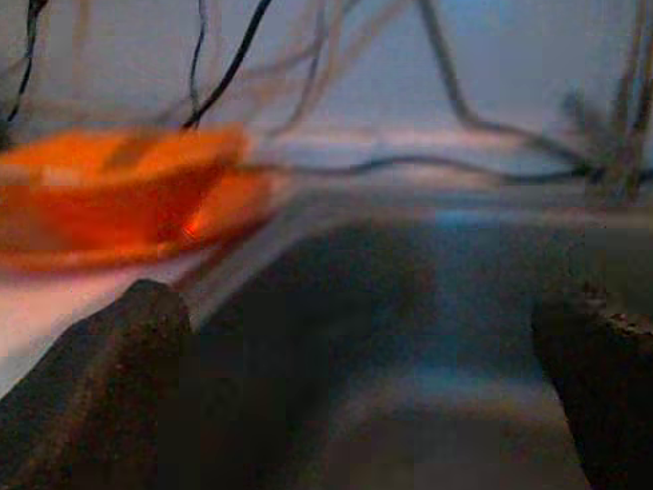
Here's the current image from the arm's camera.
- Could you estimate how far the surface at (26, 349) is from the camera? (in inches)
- Roughly 9.8 inches.
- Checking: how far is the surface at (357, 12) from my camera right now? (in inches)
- Roughly 18.6 inches.
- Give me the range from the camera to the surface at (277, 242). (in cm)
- Roughly 38.4 centimeters.
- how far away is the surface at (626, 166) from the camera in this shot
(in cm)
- Roughly 39.9 centimeters.
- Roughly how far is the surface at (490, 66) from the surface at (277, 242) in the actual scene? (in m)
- Roughly 0.241 meters.
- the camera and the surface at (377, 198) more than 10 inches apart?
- Yes.
